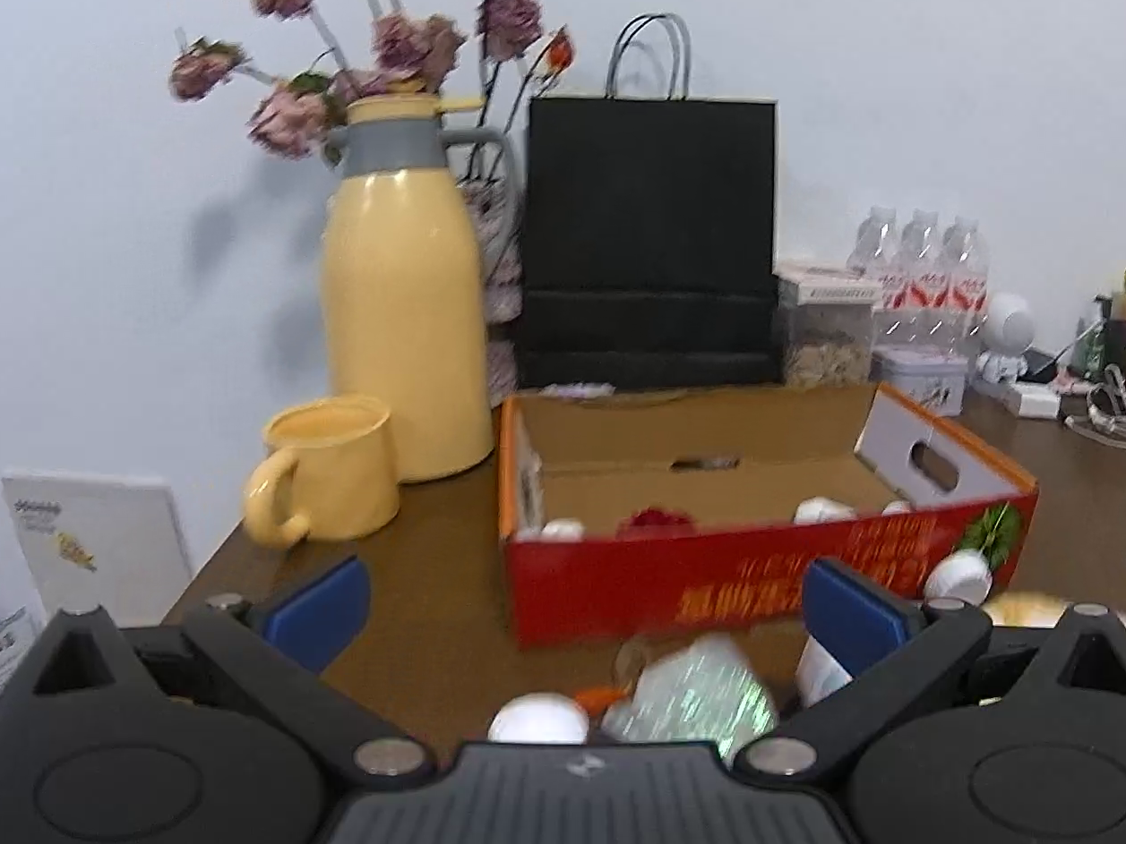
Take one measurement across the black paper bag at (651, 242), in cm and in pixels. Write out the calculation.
Actual size ≈ 26.0 cm
Endpoints: (517, 246), (774, 240)
Size in the image = √((774 − 517)² + (246 − 240)²) = 257 px
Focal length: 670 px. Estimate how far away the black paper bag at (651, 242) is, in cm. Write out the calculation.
Distance = focal length × actual size ÷ size in the image = 670 × 26.0 ÷ 257 = 67.8 cm
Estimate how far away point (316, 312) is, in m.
0.774
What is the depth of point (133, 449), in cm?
83.1
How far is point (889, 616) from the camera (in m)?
0.102
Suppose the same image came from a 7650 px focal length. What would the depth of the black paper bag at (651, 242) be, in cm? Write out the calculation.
Distance = focal length × actual size ÷ size in the image = 7650 × 26.0 ÷ 257 = 773.9 cm
